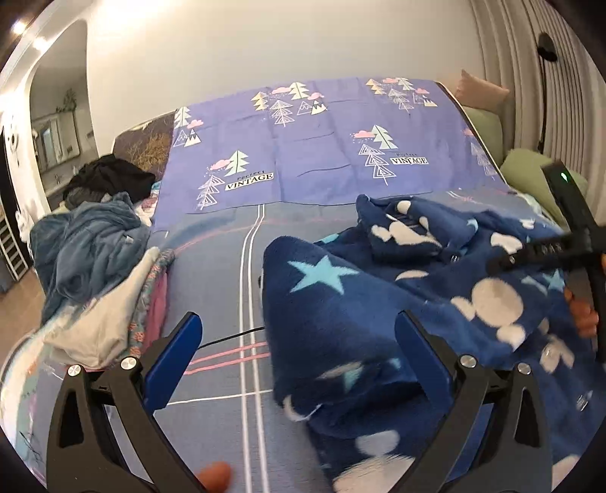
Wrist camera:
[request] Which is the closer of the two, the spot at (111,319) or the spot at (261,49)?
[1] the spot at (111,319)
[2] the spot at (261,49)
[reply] 1
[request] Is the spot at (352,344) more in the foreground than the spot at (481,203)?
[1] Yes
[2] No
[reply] 1
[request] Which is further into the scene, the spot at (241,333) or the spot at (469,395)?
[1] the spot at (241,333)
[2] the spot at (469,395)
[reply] 1
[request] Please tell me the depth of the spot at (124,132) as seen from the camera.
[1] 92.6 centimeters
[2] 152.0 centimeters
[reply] 1
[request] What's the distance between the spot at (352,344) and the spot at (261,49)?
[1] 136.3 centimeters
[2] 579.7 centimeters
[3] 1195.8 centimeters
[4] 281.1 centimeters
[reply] 1
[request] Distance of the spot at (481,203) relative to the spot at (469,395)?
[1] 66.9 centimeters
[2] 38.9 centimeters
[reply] 1
